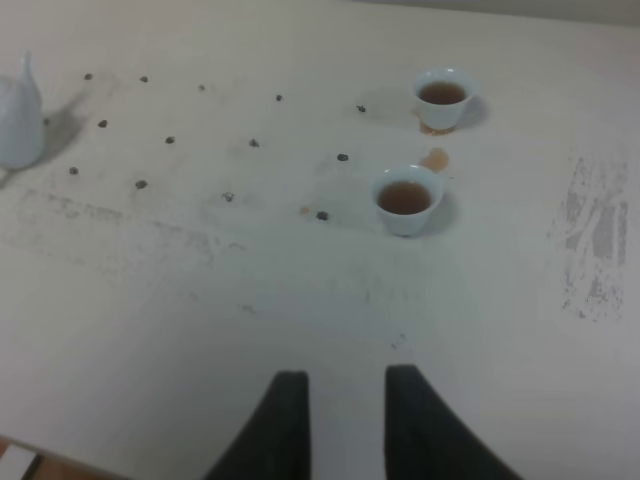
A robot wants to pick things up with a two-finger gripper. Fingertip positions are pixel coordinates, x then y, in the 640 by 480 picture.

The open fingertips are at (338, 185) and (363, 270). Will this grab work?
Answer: No

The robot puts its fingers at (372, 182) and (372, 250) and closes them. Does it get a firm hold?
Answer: Yes

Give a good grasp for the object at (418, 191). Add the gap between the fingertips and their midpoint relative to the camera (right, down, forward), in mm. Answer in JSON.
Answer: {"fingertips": [[354, 208], [453, 216]], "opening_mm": 76, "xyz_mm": [64, -8, 387]}

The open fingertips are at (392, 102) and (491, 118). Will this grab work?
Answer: Yes

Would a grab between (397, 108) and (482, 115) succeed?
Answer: Yes

